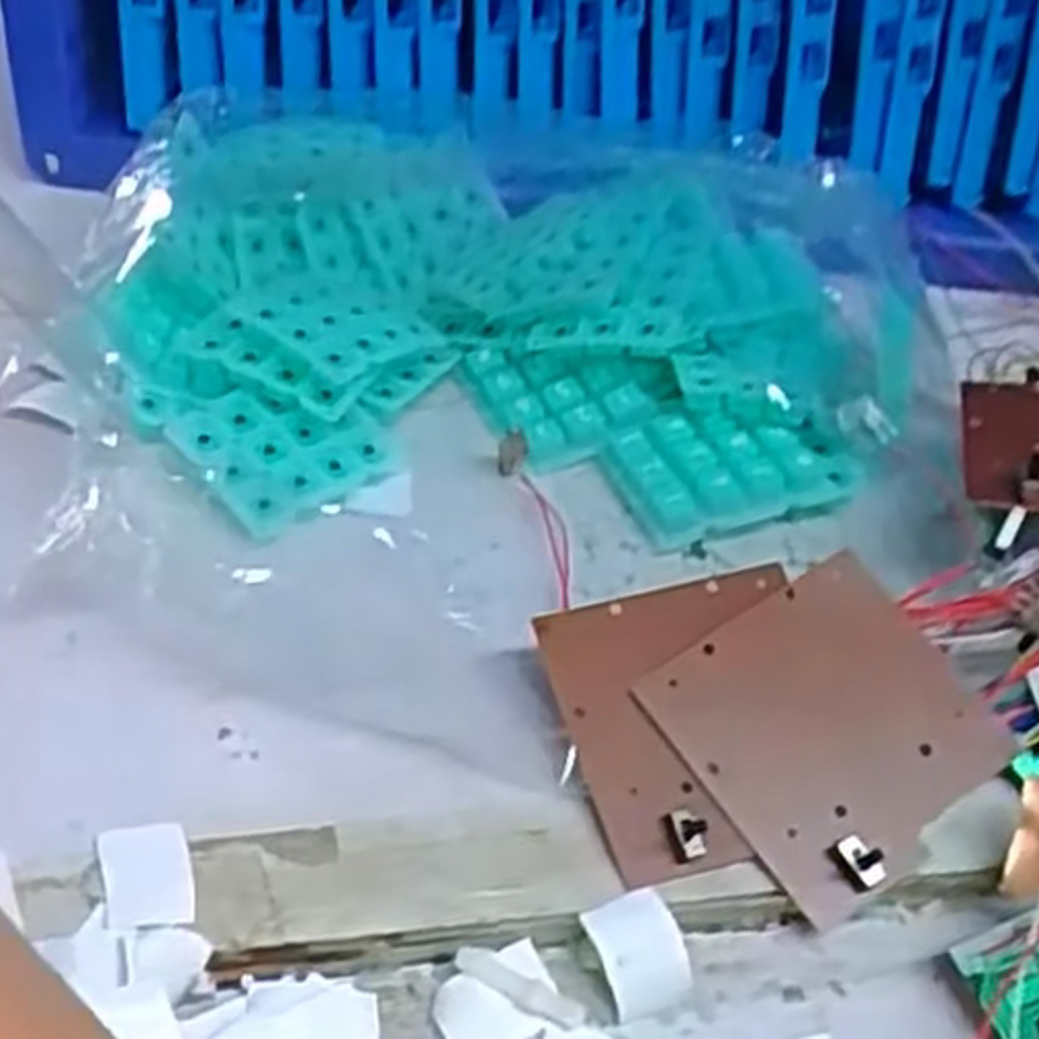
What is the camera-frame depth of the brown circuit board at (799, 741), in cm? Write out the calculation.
Edge pixels: (721, 624), (913, 867)
Real size parallel to the image plane ≈ 7.8 cm
Size in pixels = sqrt((913 - 721)^2 + (867 - 624)^2) = 310 px
Focal length ≈ 1370 px
Depth = focal length * real size / size in pixels = 1370 * 7.8 / 310 = 34.5 cm
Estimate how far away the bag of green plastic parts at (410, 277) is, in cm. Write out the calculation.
Edge pixels: (78, 293), (914, 354)
Real size parallel to the image plane ≈ 27.1 cm
Size in pixels = sqrt((914 - 78)^2 + (354 - 293)^2) = 838 px
Depth = focal length * real size / size in pixels = 1370 * 27.1 / 838 = 44.3 cm
